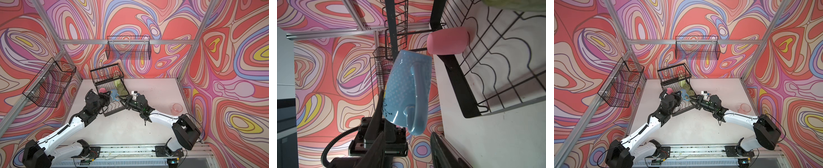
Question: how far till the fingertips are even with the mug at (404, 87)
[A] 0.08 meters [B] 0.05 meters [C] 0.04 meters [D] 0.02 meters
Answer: B

